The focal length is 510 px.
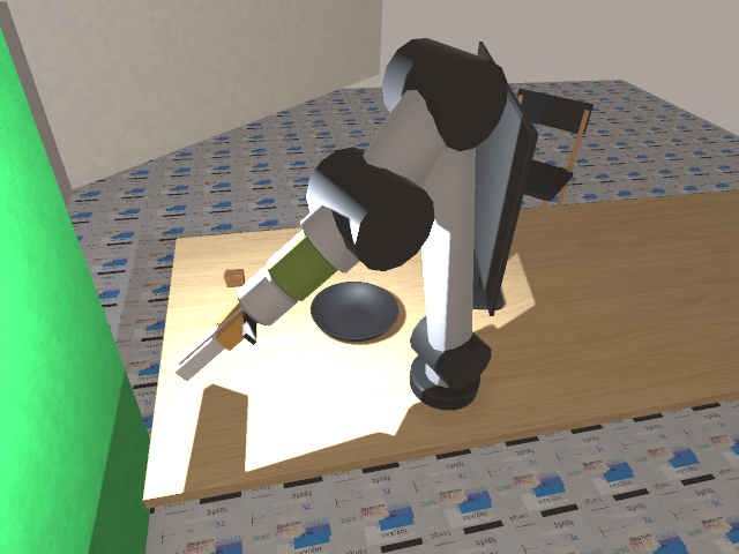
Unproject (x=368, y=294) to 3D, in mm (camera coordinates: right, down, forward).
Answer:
(-1, 42, 1183)

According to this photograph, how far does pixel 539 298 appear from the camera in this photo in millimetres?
1233

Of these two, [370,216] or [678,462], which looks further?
[678,462]

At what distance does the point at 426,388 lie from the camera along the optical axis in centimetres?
94.9

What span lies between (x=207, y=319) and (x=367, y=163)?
707mm

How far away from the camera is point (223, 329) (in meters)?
0.592

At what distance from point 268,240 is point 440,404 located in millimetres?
691

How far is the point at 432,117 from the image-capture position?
566 millimetres

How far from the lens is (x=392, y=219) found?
0.533 meters

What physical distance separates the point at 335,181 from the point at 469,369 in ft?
1.634

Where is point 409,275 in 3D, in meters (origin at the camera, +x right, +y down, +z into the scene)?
(0.101, -0.004, 1.287)

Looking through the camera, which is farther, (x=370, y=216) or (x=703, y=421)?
(x=703, y=421)

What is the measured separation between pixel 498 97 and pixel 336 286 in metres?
0.670

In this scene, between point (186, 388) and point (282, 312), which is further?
point (186, 388)

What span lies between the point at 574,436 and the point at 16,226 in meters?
1.988

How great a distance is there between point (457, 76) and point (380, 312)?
0.682 meters

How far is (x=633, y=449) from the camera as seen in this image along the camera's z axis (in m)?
2.011

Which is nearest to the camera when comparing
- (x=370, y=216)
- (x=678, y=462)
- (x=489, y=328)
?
(x=370, y=216)

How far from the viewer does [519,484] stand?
6.144 ft

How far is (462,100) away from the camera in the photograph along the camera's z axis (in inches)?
22.16

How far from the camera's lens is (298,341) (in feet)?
3.557

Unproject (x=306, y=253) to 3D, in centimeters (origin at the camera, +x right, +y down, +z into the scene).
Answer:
(-7.0, -2.6, 56.3)

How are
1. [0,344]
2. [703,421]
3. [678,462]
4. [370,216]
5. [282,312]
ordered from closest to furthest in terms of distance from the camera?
[370,216] < [282,312] < [0,344] < [678,462] < [703,421]
